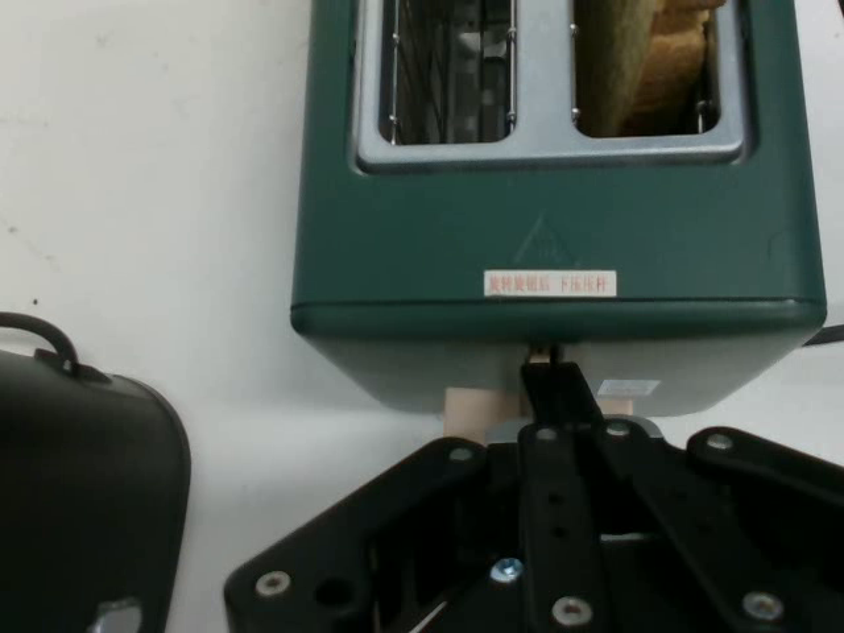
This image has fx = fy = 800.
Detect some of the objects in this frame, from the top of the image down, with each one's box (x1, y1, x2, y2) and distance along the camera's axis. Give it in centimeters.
1. bread slice: [576, 0, 725, 137], 20.3 cm
2. green toaster: [291, 0, 826, 415], 19.0 cm

